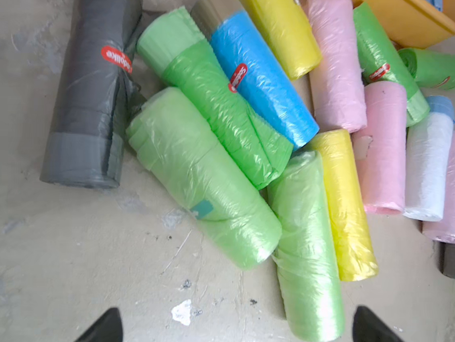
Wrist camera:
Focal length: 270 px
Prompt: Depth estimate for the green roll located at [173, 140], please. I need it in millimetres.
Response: about 181 mm

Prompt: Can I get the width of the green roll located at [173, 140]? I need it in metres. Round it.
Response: about 0.05 m

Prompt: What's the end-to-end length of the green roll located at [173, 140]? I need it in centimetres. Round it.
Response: about 13 cm

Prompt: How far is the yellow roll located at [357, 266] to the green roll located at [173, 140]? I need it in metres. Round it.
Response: about 0.19 m

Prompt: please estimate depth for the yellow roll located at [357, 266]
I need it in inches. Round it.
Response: about 9 in

